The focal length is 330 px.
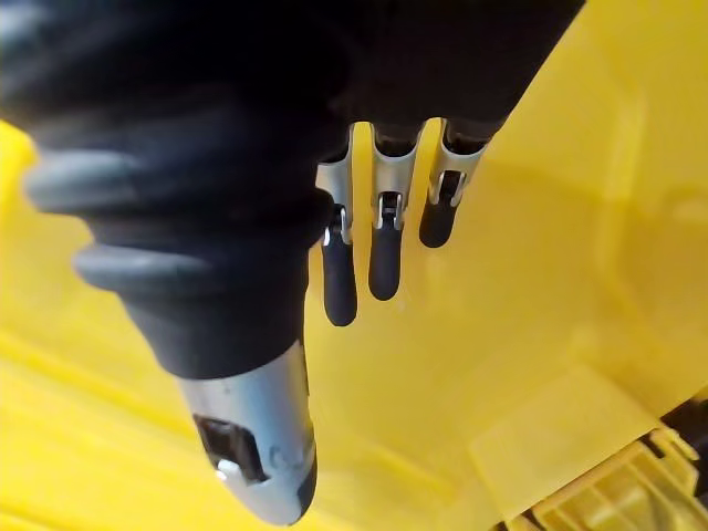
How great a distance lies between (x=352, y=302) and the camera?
0.141 meters

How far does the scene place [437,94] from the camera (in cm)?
6.5

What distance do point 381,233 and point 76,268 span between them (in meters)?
0.098

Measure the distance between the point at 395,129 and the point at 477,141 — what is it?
2.9cm

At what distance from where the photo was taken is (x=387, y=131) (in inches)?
3.73

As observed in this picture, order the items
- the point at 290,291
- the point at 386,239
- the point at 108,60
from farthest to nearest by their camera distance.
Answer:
the point at 386,239
the point at 290,291
the point at 108,60

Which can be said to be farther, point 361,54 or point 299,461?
point 299,461

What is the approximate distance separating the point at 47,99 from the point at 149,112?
1.3 cm

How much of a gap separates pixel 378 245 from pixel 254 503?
93 millimetres

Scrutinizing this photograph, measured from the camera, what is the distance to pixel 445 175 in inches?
4.64

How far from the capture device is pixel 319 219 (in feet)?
0.196

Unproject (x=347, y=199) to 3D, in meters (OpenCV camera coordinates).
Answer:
(0.001, -0.027, 0.117)

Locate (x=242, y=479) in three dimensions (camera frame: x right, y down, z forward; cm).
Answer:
(-2.1, 4.1, 6.8)

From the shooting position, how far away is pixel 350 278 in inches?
5.34

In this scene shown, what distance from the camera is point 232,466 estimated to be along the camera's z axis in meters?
0.066

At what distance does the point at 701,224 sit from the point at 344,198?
17.4 centimetres

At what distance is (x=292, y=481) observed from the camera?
73mm

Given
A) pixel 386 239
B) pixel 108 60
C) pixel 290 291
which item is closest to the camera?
pixel 108 60

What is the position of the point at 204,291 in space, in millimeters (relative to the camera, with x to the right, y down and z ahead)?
(-22, 2, 52)

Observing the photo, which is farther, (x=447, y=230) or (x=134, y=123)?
(x=447, y=230)

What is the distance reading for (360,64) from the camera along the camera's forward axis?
0.050 meters

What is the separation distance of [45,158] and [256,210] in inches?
1.18

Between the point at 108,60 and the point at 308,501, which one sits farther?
the point at 308,501
